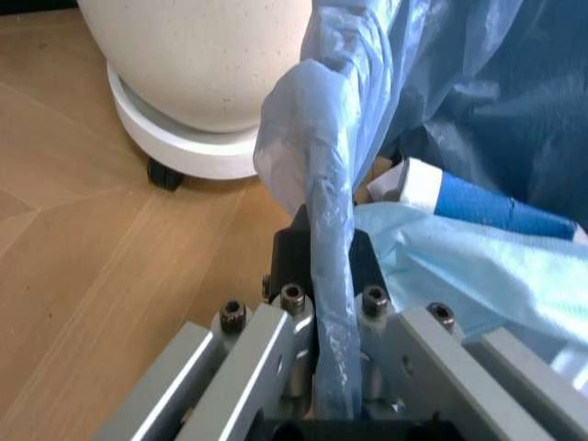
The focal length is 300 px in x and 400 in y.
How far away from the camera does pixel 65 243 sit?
463mm

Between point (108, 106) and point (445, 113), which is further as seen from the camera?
point (108, 106)

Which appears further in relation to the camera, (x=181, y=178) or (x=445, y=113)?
(x=181, y=178)

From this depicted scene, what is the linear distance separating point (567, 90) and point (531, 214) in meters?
0.052

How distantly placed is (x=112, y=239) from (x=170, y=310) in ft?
0.447

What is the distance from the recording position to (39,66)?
61.2 cm

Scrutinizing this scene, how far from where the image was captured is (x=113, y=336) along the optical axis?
0.419 meters

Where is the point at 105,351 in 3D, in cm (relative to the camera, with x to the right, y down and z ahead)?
(-26.0, 13.6, 41.0)

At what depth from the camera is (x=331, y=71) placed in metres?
0.114

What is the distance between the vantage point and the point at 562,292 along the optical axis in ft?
0.441

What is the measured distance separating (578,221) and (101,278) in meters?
0.541

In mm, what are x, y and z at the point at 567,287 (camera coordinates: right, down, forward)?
(127, 23, 136)

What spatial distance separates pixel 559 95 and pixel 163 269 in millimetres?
479

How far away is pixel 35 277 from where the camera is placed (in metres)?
0.435

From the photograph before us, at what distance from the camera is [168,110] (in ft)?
1.399

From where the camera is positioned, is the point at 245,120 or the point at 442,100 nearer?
the point at 442,100

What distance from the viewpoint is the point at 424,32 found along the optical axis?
16.4 centimetres
